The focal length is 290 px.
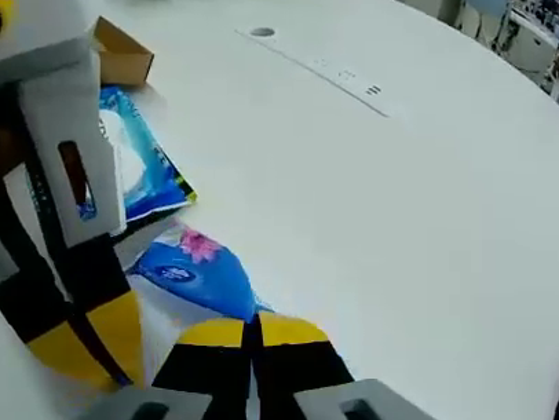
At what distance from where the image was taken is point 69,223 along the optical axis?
0.076 meters

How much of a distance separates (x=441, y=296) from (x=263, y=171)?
17.6cm

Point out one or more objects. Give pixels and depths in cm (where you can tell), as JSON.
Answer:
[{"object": "socket strip", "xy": [333, 75], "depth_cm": 33.9}, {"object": "brown cardboard box", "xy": [125, 54]}, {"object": "white table", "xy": [415, 205], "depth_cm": 23.3}]

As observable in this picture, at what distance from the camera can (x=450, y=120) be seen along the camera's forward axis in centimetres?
31.3

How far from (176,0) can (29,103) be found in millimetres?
660

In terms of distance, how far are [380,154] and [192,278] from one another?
208 mm

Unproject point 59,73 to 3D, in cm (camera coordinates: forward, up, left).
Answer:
(6.4, 4.2, 6.8)

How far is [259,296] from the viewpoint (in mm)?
183

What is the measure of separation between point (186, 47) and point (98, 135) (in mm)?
363

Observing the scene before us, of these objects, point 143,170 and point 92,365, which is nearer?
point 92,365

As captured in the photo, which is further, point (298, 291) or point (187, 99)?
point (187, 99)

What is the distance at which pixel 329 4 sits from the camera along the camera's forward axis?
531 millimetres

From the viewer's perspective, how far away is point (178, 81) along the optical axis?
30.9cm

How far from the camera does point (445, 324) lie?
0.581 ft

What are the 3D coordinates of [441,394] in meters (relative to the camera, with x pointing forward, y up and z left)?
(0.148, -0.130, -0.115)

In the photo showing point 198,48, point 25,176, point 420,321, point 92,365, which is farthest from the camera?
point 198,48

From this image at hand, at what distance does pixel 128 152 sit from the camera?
7.62 inches

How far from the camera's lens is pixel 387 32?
1.518 feet
